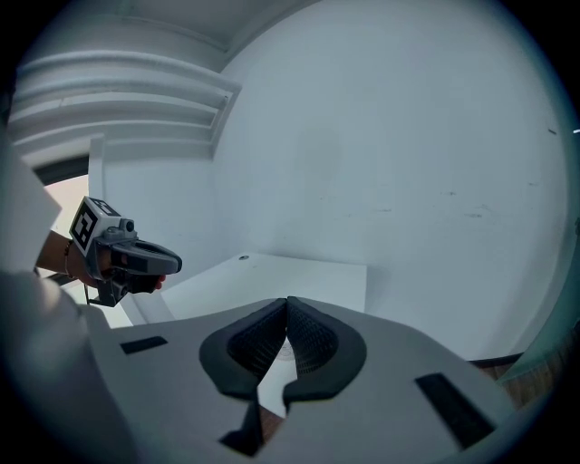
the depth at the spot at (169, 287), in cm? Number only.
87.3

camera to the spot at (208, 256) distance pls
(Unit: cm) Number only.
116.9

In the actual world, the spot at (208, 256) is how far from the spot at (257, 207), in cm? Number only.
71.8

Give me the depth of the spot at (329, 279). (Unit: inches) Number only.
21.0

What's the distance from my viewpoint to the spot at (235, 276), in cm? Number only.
64.3

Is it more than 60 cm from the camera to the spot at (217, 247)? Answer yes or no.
Yes.

